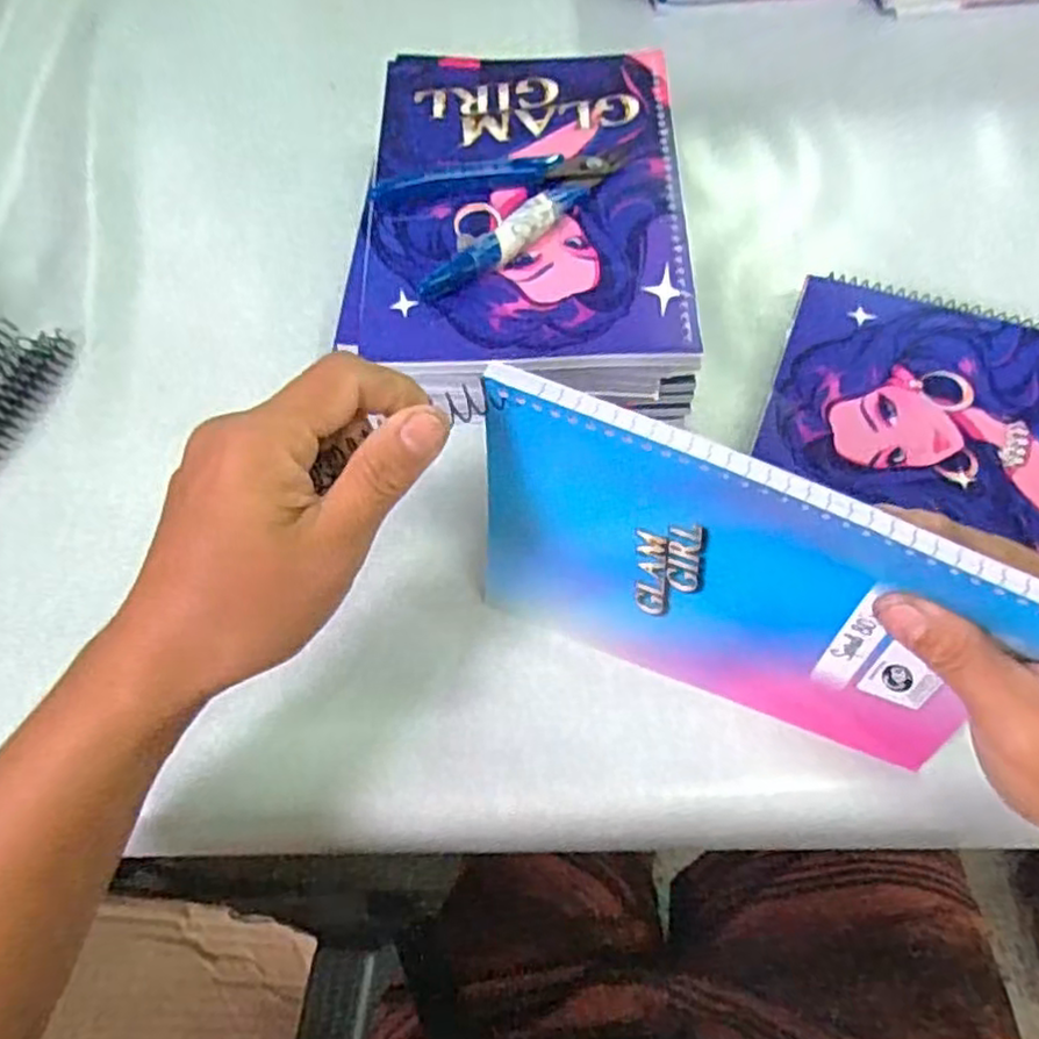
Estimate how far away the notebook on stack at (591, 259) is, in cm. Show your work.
Opposite edges: (364, 241), (689, 241)
True size ≈ 15.3 cm
Apparent size = 689 - 364 = 325 px
Focal length ≈ 790 px
Distance from the camera = focal length * true size / apparent size = 790 * 15.3 / 325 = 37.2 cm
